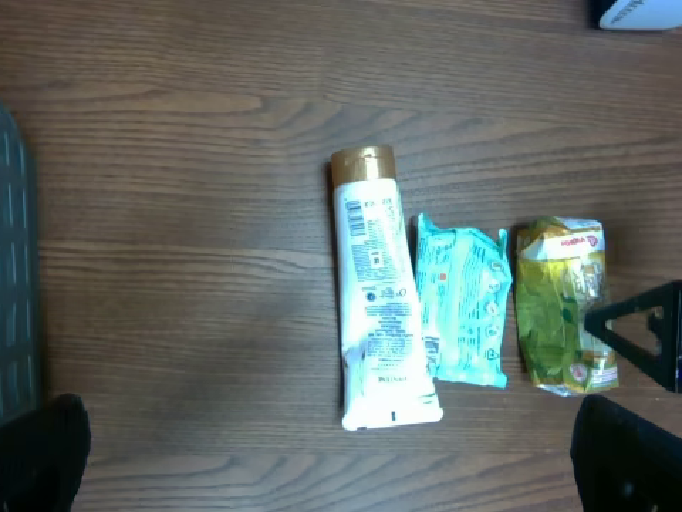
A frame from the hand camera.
Prompt: Looking down the gripper's axis, how far ahead of the tips is the gold cap @ 360,164? Answer in a sentence.
Response: The remaining forward travel before the fingers are even with the gold cap @ 360,164 is 10.1 inches.

Prompt: From the tips of the fingers, how far forward along the approach axis is the white tube @ 388,388? Answer in a sentence.
Response: Ignoring sideways offset, the white tube @ 388,388 is ahead of the fingertips along the approach axis by 7.6 inches.

Prompt: How far ahead along the tool axis is the barcode label @ 354,206 from the TCP? Answer in a sentence.
Response: Counting only the direction the gripper points, the barcode label @ 354,206 is ahead of the jaw tips by 9.6 inches.

Prompt: Say whether the arm needs to shift left or right to align with the gold cap @ 360,164. Answer in a sentence.
Response: The side of the gripper that the gold cap @ 360,164 is on is the right.

Prompt: Along the gripper's forward direction, how far do the fingertips have left to the packet @ 465,278? Answer in a sentence.
Response: The axial distance from the jaws to the packet @ 465,278 is 9.5 inches.

Prompt: How far to the side of the end effector does the barcode label @ 354,206 lie? Answer in a sentence.
Response: To line the gripper up with the barcode label @ 354,206, it needs to move 0.9 inches to the right.

